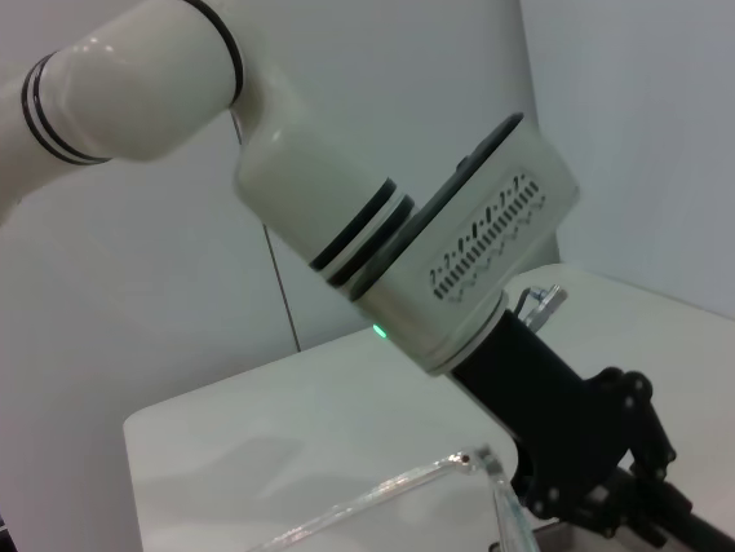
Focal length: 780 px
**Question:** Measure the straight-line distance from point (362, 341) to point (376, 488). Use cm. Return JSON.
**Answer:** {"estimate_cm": 30.2}

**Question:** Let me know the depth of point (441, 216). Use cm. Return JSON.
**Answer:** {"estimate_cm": 37.9}

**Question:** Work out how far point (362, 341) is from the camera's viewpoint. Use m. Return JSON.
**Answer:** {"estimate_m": 0.929}

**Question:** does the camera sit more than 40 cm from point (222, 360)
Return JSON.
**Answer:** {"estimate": true}

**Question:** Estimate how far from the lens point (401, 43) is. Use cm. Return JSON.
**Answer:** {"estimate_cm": 93.2}

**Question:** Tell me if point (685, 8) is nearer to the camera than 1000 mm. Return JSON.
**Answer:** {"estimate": true}

